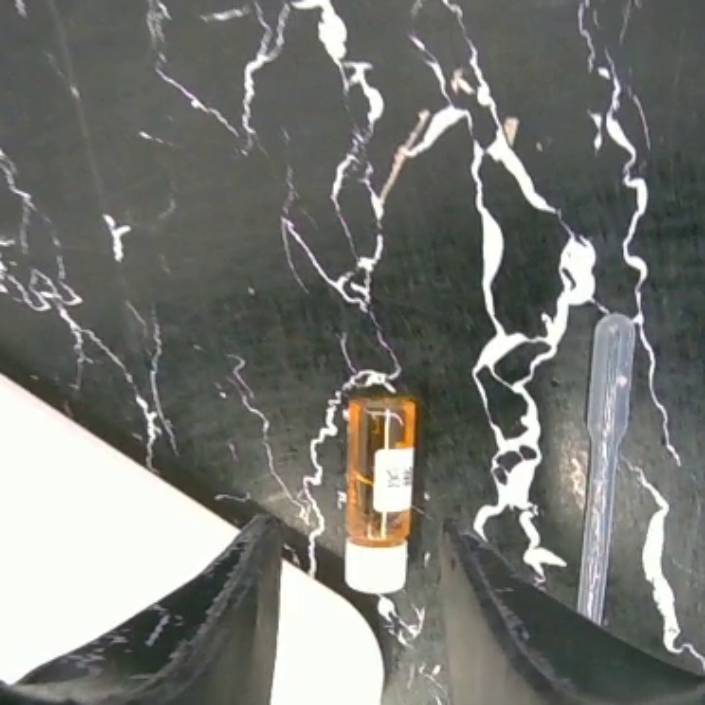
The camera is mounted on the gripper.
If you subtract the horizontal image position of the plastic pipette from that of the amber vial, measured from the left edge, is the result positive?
no
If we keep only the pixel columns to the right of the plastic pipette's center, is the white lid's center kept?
no
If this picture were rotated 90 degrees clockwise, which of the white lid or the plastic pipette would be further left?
the white lid
